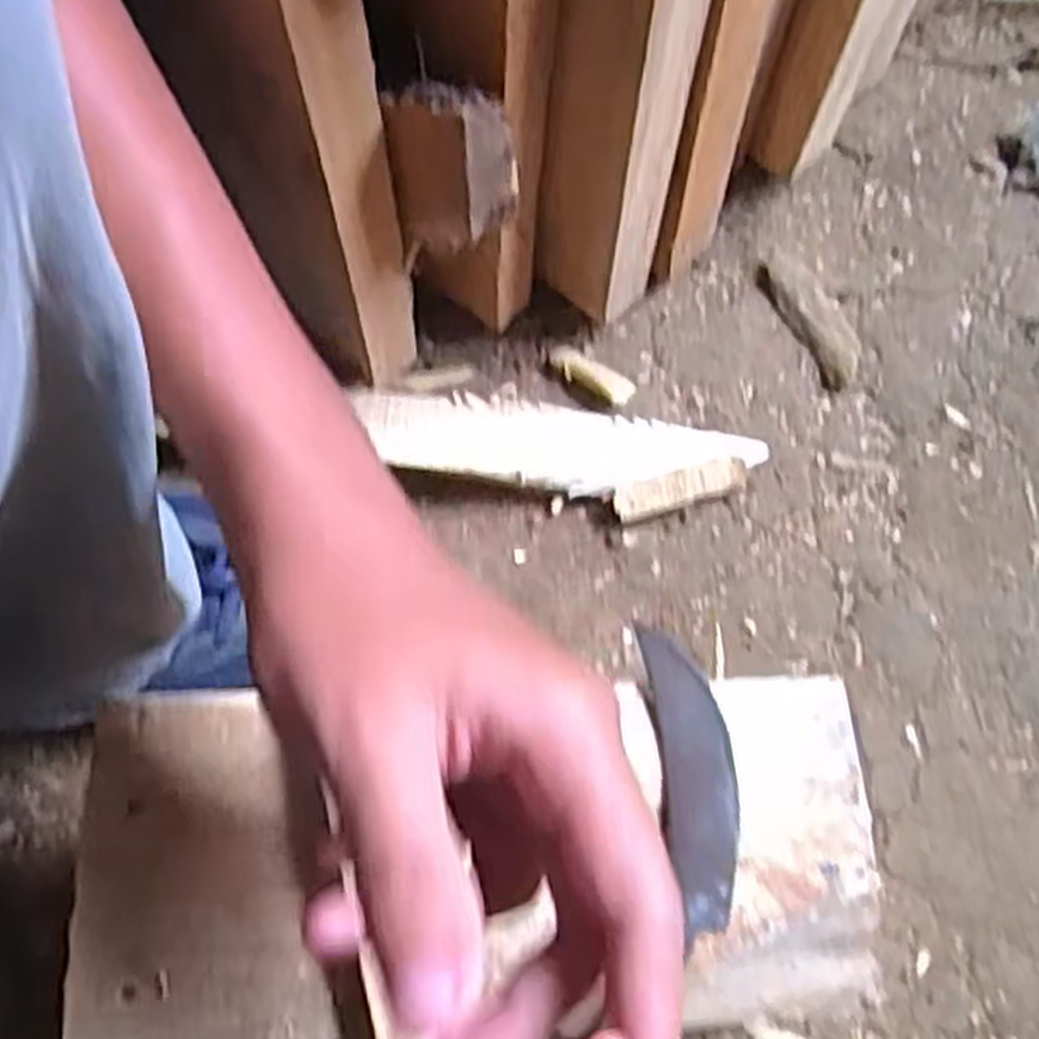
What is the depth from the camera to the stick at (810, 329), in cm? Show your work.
Edges: (772, 255), (854, 381)
Actual size parallel to the image plane ≈ 8.1 cm
Size in pixels = √((854 - 772)² + (381 - 255)²) = 150 px
Focal length ≈ 1040 px
Depth = focal length · actual size / size in pixels = 1040 · 8.1 / 150 = 56.2 cm
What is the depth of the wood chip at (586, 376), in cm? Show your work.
Edges: (548, 351), (632, 398)
Actual size parallel to the image plane ≈ 5.1 cm
Size in pixels = √((632 - 548)² + (398 - 351)²) = 96 px
Depth = focal length · actual size / size in pixels = 1040 · 5.1 / 96 = 55.2 cm
